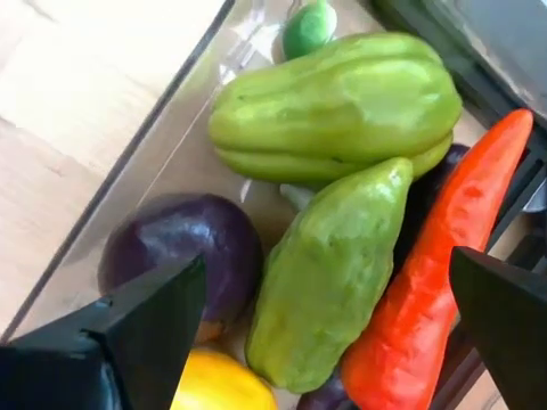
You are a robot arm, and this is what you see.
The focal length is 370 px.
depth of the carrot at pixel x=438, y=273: 14.8 cm.
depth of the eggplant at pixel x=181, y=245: 14.4 cm.
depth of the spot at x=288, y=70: 14.7 cm.
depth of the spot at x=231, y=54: 18.0 cm.
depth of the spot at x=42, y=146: 17.3 cm.
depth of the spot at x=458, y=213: 14.5 cm.
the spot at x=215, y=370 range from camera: 15.8 cm.
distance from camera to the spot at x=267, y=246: 20.2 cm.
